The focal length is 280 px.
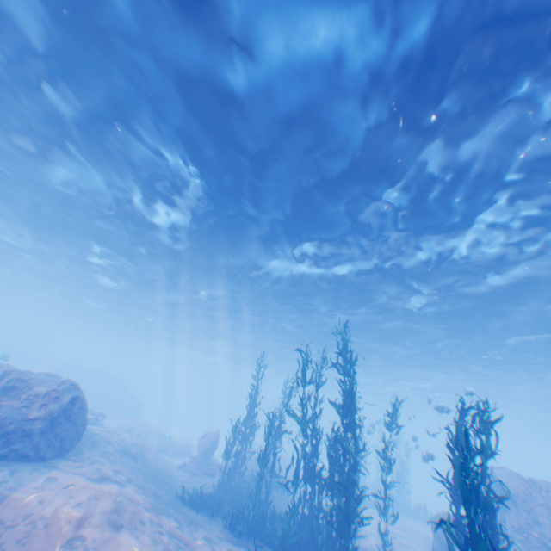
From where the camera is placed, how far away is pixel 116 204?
51.9ft

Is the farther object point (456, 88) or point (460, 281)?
point (460, 281)

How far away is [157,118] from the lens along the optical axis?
10.5 meters

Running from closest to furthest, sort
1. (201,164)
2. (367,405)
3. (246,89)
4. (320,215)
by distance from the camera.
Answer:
(246,89)
(201,164)
(320,215)
(367,405)

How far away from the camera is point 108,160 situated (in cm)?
1300

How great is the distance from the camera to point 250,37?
774 centimetres

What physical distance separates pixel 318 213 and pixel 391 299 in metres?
8.87

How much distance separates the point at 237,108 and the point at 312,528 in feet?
50.0

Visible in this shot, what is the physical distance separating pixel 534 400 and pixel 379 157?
3635cm

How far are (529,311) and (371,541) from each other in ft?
49.3

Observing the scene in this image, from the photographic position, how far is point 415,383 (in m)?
34.3

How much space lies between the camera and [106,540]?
6.61m

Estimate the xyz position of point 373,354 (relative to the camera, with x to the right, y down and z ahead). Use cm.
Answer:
(1006, 811, 2836)

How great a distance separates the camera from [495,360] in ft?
75.6

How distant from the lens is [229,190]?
12977 mm

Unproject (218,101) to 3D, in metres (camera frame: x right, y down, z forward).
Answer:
(-1.97, -6.00, 9.48)

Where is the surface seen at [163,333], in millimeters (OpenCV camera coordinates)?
(-16529, 8550, 40531)

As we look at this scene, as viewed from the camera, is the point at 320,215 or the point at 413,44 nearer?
the point at 413,44

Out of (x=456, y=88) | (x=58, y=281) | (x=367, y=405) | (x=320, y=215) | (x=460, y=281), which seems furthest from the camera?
(x=367, y=405)

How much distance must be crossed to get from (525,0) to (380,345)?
23880 mm

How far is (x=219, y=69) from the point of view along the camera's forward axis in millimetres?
8609

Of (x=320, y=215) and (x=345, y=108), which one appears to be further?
(x=320, y=215)

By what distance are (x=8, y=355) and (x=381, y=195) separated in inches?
1048
